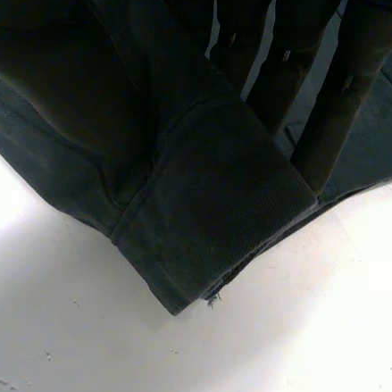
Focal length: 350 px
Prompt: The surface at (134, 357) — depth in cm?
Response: Approximately 15.1 cm

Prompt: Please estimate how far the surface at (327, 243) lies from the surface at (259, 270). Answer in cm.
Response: Approximately 5.6 cm

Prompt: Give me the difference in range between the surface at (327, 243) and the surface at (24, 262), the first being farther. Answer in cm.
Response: Approximately 7.3 cm

